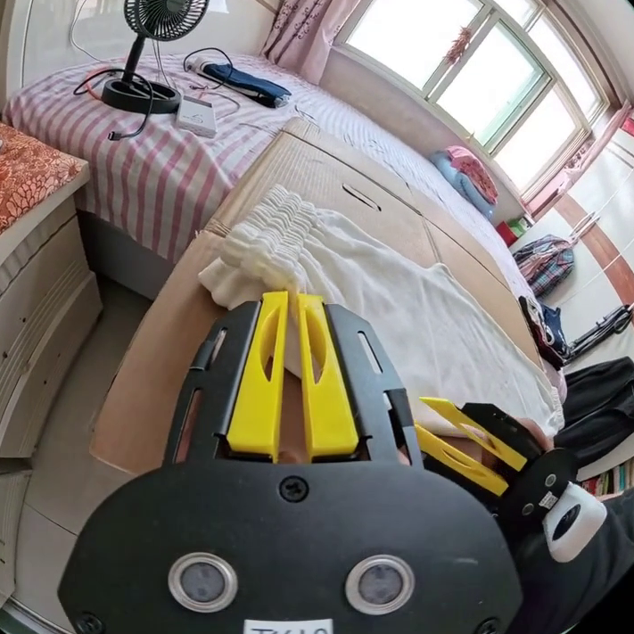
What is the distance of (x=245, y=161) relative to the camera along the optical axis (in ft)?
1.756

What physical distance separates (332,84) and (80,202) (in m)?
2.906

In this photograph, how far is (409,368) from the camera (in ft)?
1.329

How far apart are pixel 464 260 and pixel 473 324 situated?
0.411 m

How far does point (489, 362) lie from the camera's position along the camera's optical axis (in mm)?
601

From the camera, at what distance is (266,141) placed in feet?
2.130

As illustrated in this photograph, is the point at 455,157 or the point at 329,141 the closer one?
the point at 329,141

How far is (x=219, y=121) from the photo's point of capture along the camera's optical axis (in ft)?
1.918

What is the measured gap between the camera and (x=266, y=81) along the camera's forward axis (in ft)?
3.098

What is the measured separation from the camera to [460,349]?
0.535 metres

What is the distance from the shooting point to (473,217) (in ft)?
6.425

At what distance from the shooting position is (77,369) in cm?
65.9

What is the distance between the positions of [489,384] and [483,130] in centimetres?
378.5

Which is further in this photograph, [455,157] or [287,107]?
[455,157]

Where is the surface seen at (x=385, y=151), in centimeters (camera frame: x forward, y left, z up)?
(148.8, -50.9, 112.7)

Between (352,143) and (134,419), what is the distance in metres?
1.486

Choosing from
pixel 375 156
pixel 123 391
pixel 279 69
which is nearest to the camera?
pixel 123 391

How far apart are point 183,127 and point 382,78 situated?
9.395 ft

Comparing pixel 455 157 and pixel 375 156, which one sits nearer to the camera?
pixel 375 156

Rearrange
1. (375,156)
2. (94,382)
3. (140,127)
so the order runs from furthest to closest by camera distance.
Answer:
(375,156) → (94,382) → (140,127)

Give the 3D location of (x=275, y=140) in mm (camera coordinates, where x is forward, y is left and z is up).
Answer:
(652, 117, 544)

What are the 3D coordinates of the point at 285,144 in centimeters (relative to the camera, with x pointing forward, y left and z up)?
(65.9, 8.4, 52.7)

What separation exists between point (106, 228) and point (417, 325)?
853mm
